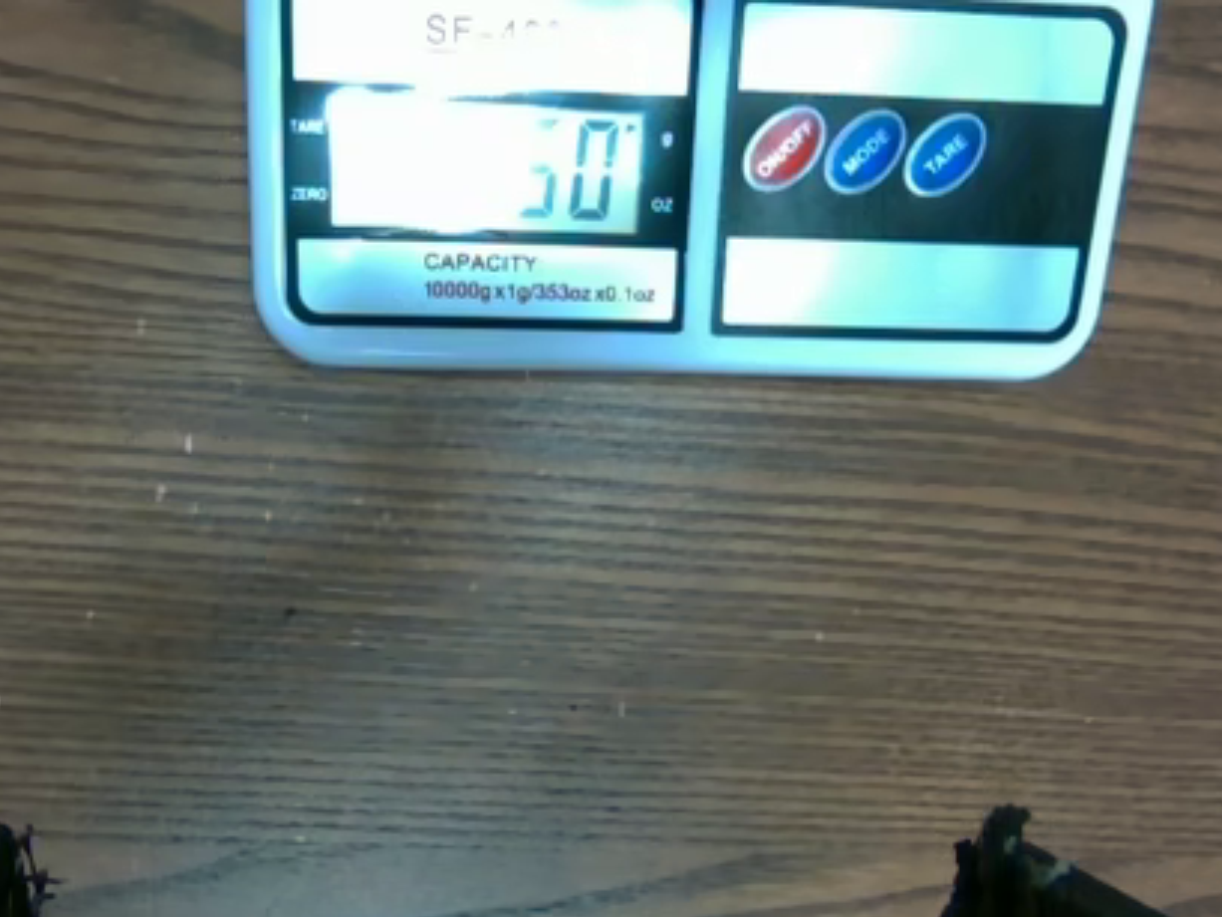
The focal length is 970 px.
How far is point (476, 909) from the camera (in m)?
0.198
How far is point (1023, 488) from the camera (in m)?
0.196
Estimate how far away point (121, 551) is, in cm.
18.3
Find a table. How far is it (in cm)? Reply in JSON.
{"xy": [443, 598], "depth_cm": 18.9}
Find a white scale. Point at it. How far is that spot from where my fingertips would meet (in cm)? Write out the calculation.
Where the fingertips would meet: at (499, 884), depth ≈ 9.5 cm
White scale: at (912, 285), depth ≈ 17.2 cm
Forward = object depth - fingertip depth = 17.2 - 9.5 = 7.7 cm
Right of the fingertips ≈ 7.3 cm
Down from the fingertips ≈ -7.9 cm
Total distance = √(forward² + right² + down²) = √(7.7² + 7.3² + (-7.9)²) = 13.2 cm
